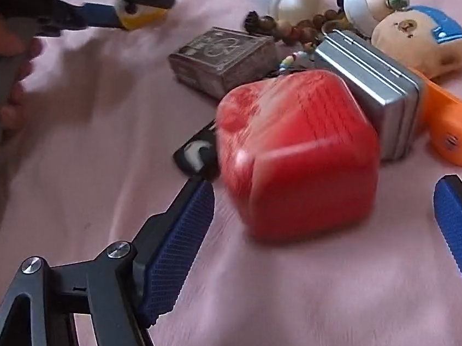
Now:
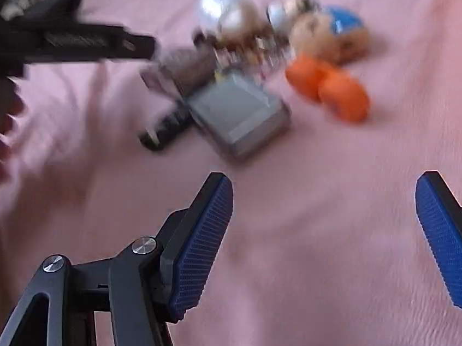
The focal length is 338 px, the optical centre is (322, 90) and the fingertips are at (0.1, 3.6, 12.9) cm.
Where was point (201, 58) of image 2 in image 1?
[255, 49]
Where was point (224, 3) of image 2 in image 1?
out of view
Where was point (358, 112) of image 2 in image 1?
out of view
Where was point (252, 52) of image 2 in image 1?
[318, 45]
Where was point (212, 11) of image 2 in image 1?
out of view
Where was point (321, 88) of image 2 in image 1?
[435, 115]
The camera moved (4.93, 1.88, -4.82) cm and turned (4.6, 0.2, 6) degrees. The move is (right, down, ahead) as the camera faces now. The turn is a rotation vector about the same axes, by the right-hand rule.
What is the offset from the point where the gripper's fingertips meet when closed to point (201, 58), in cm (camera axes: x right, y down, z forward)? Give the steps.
Same point in image 1: (255, 49)
Lens distortion: too large to triangulate
Depth by eye ≈ 22.7 cm
Right of the camera ≈ -8.5 cm
Down from the camera ≈ -2.2 cm
Offset = (right, down, depth) − fingertips = (-8.5, -2.2, 22.7) − (0.1, 3.6, 12.9) = (-8.6, -5.8, 9.8) cm
Would the fingertips close on that exact spot? no
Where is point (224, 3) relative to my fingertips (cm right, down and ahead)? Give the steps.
Same point in image 1: out of view, so can't triangulate
Depth by eye ≈ 26.0 cm
Right of the camera ≈ -8.0 cm
Down from the camera ≈ -7.1 cm
Offset = (right, down, depth) − fingertips = (-8.0, -7.1, 26.0) − (0.1, 3.6, 12.9) = (-8.1, -10.7, 13.1) cm
Would the fingertips close on that exact spot? no
